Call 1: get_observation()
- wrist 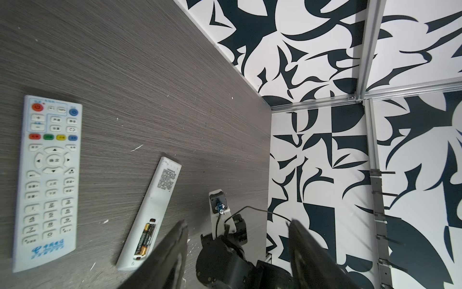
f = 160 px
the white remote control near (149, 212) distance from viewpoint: 12in.
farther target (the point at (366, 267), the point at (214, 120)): The point at (366, 267).
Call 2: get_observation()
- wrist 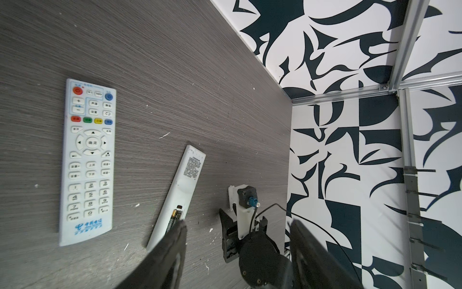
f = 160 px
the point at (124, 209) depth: 10in.
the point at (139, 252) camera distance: 10in.
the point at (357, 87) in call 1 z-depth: 26in.
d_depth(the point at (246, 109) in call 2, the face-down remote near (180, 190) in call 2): 9in.
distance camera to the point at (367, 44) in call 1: 18in.
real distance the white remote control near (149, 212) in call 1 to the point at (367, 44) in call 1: 27in.
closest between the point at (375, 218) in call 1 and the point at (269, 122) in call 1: The point at (375, 218) in call 1.
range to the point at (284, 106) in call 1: 37in.
